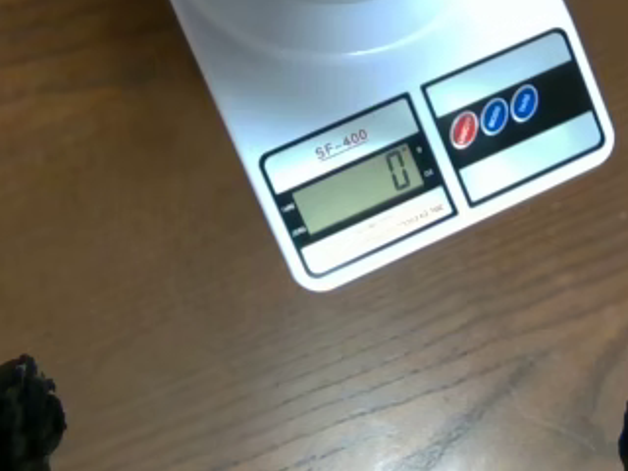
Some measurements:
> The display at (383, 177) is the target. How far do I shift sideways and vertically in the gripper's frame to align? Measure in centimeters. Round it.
2 centimeters to the right, 4 centimeters down.
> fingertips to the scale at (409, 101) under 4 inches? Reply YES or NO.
NO
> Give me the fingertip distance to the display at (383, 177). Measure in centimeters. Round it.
17 centimeters.
